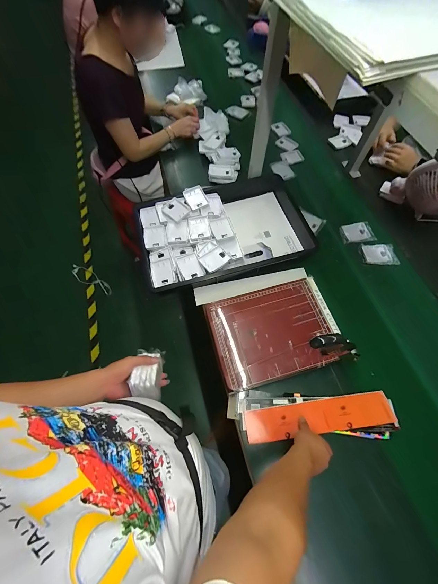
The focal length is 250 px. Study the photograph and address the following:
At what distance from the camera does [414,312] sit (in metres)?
0.837

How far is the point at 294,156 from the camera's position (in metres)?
1.123

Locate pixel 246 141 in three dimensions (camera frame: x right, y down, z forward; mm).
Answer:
(120, -650, 1096)

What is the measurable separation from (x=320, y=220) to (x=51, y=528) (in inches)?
39.49

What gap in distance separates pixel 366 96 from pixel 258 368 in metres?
1.283

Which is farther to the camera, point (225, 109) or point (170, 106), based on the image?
point (225, 109)

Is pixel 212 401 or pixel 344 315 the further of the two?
pixel 212 401

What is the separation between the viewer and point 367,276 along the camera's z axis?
879 mm

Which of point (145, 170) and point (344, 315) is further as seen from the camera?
point (145, 170)

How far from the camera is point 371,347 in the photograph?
2.951ft

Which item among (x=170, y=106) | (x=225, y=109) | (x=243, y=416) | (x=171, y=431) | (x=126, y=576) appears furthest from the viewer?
(x=225, y=109)

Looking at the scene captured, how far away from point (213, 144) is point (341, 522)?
4.434ft

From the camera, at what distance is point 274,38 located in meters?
0.587

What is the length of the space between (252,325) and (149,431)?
1.372ft

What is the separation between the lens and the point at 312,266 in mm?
923

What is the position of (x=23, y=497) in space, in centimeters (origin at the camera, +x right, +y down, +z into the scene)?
(-13.5, 14.2, 17.5)

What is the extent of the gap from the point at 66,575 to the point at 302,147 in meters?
1.456

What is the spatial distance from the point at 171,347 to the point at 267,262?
3.407ft

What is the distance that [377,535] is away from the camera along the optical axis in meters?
0.632

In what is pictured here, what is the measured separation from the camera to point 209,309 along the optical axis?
74.8cm

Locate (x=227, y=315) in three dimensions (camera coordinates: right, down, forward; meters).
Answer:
(0.026, 0.068, 0.736)

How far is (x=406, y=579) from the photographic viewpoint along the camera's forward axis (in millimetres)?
547

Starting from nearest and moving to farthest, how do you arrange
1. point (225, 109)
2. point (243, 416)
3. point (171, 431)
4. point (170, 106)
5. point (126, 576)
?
point (126, 576) → point (171, 431) → point (243, 416) → point (170, 106) → point (225, 109)
